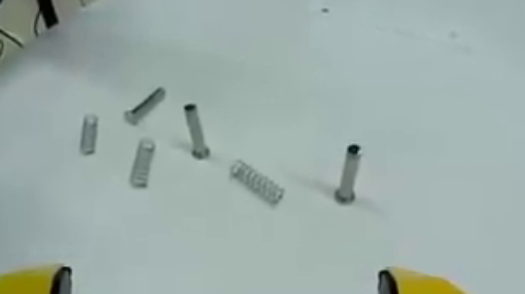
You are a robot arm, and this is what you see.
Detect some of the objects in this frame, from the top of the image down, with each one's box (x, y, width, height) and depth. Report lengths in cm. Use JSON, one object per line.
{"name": "metal bolt", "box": [185, 104, 25, 55], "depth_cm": 34.0}
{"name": "metal spring", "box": [80, 115, 17, 41], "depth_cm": 40.2}
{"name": "metal spring", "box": [130, 138, 26, 50], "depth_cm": 33.7}
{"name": "metal bolt", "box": [335, 144, 26, 61], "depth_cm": 28.1}
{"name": "metal spring", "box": [231, 161, 53, 44], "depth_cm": 29.7}

